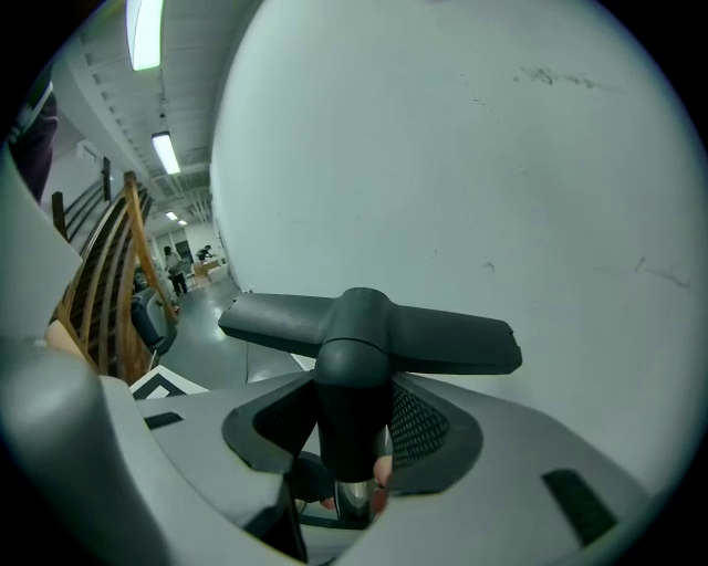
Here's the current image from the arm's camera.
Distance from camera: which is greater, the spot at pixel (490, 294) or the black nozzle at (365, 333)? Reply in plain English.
It's the spot at pixel (490, 294).
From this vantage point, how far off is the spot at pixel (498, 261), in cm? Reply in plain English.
Around 13.1 centimeters.
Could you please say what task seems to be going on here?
A gripper seems to be handling a dark T-shaped object in front of a large pale surface.
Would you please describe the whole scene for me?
This is a fisheye view of an indoor space, with a gripper in the foreground and a dark T-shaped object between its jaws. A large, pale surface with a few scuff marks fills much of the right side. On the left, there is a brown slatted structure, and beyond it a room with bright ceiling lights and a person standing in the distance.
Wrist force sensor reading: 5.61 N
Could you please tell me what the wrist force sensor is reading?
The wrist force sensor is reading 5.61 N.
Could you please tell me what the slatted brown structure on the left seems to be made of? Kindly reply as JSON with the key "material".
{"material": "wood"}
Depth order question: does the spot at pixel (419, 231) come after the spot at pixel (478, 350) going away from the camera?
yep
